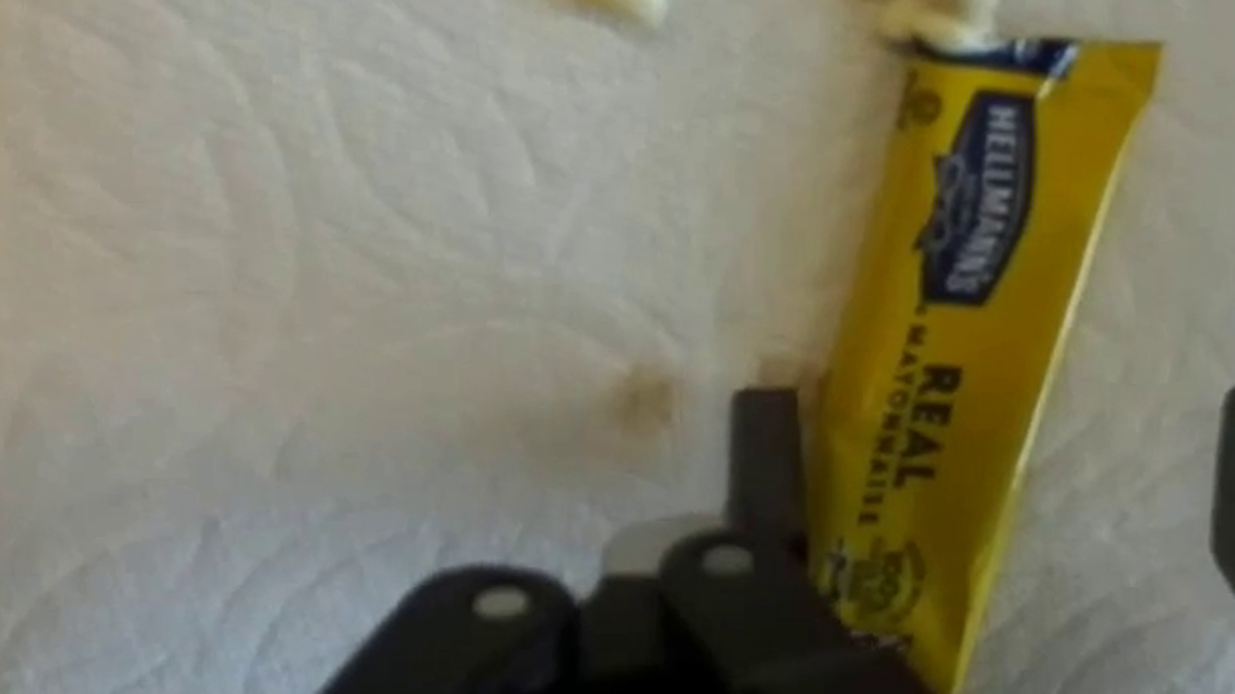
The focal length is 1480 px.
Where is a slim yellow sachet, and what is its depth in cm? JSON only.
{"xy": [954, 361], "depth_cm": 15.5}
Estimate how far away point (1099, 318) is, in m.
0.167
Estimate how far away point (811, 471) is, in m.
0.162
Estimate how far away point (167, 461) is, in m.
0.155
